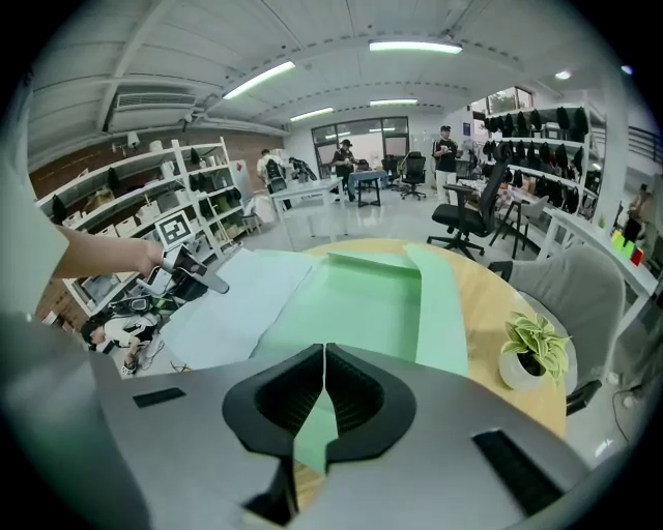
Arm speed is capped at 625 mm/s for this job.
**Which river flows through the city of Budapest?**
The Danube flows through Budapest.

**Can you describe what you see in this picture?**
I see a round wooden table with pale green and whitish sheets or folders and a potted plant on it, someone's arm reaching in from the left, and a bright workshop-like room with shelves, office chairs and people in the background.

**I need to know: is pixel (224, 195) over 500 centimetres from the camera?**
No

**Give me the range from the camera to the green folder at (363, 301). No need to be exact.**
Approximately 25 centimetres.

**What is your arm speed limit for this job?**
625 mm/s

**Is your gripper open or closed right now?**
My gripper is closed or very nearly closed, with its two black fingertips almost touching.

**Tell me how far into the scene pixel (387, 159) sits, measured from the camera. No need to be exact.**
The camera is 400 centimetres from pixel (387, 159).

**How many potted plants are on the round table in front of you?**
There is one potted plant on the round table.

